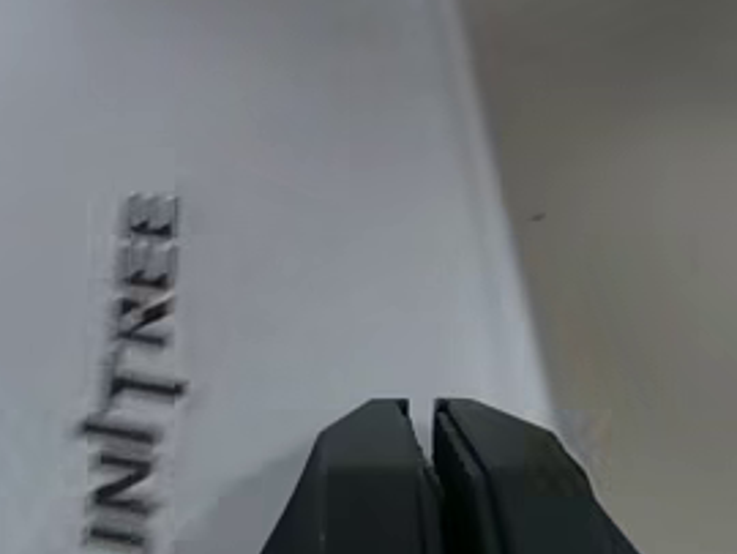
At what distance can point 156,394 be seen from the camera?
10.9cm

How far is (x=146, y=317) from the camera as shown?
0.382 ft

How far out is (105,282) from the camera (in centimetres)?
12.0

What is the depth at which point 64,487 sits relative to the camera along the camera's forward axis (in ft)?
0.335

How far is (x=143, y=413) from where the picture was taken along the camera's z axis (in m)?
0.108

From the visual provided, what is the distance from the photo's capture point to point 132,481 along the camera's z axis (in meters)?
0.102

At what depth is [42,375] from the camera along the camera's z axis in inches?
4.38

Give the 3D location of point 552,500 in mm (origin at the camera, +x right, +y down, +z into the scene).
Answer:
(13, 16, 75)

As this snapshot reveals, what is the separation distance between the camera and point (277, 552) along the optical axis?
0.073m

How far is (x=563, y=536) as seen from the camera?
0.072m
